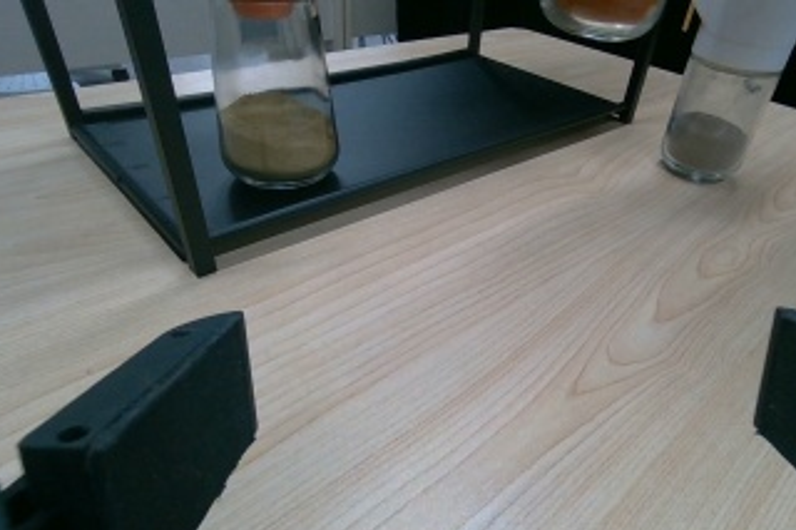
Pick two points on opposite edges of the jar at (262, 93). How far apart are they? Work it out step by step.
Physical size ≈ 5.9 cm
Edges: (217, 98), (329, 86)
Apparent size = √((329 − 217)² + (98 − 86)²) = 113 px
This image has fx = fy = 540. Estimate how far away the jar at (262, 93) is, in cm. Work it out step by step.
Distance from the camera = focal length × physical size ÷ apparent size = 540 × 5.9 ÷ 113 = 28.2 cm
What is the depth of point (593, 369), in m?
0.234
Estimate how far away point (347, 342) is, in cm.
23.2
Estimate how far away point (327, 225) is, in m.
0.309
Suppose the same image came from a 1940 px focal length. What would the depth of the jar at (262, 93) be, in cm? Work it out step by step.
Distance from the camera = focal length × physical size ÷ apparent size = 1940 × 5.9 ÷ 113 = 101.3 cm
